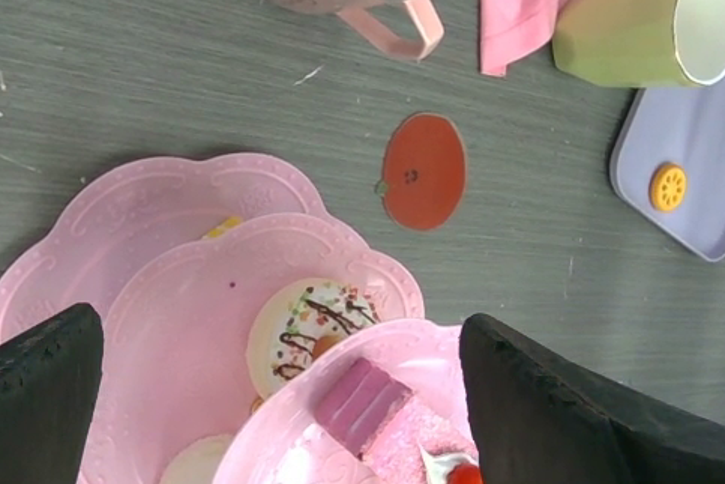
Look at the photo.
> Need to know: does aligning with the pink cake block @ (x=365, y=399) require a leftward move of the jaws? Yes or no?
no
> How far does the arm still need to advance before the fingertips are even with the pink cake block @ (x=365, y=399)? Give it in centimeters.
1 cm
